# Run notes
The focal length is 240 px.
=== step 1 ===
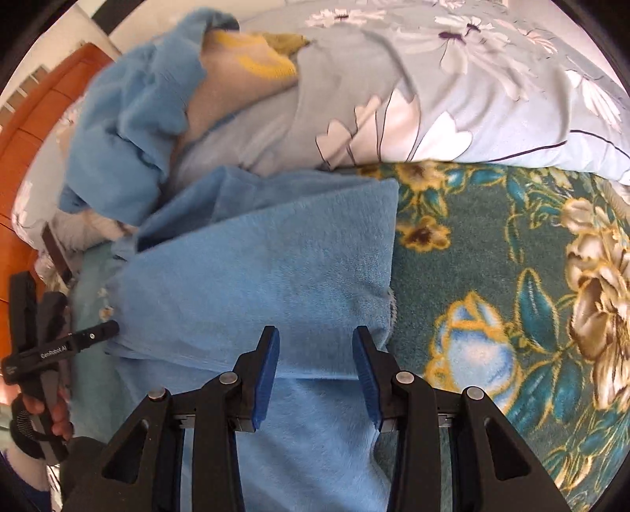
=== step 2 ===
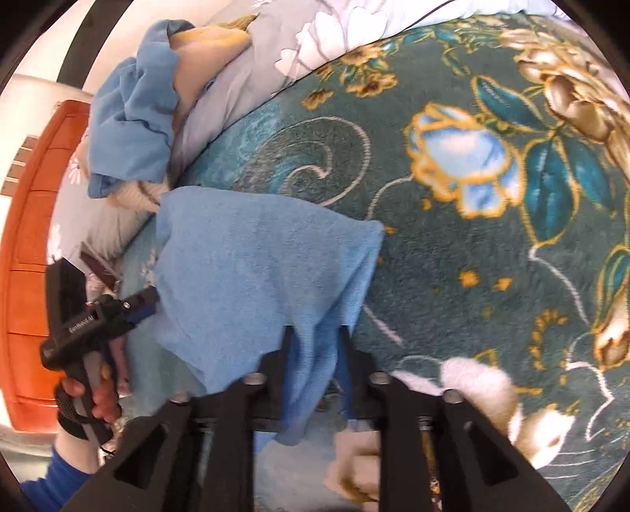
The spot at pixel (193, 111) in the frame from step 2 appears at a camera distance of 23 cm.
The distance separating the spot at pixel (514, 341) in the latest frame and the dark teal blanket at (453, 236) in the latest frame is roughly 7 cm.
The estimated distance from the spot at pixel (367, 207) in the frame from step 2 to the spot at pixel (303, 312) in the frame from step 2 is 8 cm.
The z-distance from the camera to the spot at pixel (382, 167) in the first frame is 17 cm.
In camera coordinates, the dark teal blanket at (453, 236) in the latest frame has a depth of 12 cm.
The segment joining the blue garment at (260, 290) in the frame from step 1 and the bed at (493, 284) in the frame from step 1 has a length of 15 cm.
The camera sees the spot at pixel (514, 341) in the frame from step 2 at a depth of 9 cm.
